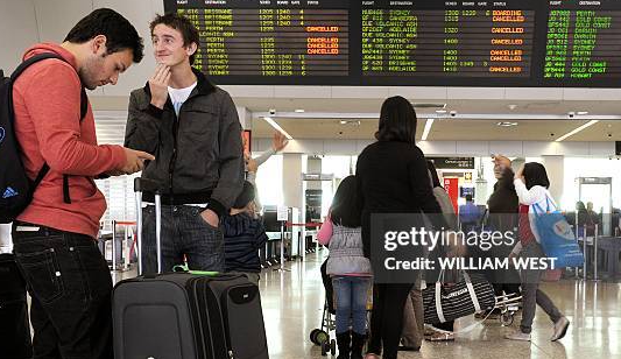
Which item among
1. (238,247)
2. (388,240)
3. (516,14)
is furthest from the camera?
(516,14)

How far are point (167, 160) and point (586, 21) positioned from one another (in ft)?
23.8

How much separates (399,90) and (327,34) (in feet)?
4.13

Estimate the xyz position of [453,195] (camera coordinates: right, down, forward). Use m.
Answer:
(4.49, 0.49, 22.54)

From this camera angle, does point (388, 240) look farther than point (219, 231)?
Yes

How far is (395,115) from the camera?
4.18m

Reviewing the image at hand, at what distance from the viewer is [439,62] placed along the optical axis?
877 centimetres

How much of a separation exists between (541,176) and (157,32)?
4.08 m

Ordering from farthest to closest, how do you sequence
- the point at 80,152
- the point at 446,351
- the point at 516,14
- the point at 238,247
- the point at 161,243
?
the point at 516,14
the point at 446,351
the point at 238,247
the point at 161,243
the point at 80,152

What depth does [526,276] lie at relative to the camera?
569 centimetres

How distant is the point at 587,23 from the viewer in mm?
8566

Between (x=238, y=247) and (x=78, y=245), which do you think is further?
(x=238, y=247)

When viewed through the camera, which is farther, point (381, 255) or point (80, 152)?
point (381, 255)

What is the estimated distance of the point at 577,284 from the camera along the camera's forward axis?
10.3m

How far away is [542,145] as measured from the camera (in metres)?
20.3

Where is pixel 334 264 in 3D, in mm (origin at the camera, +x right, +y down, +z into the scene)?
(153, 527, 4489)

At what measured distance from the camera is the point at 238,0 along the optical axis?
8.55m

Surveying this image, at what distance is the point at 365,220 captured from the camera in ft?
13.9

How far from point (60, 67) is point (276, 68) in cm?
701

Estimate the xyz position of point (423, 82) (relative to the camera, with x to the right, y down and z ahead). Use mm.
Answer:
(1390, -1197, 8852)

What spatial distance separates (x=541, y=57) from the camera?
8.79 m

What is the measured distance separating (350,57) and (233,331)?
6.96 m

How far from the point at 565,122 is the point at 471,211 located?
15.6ft
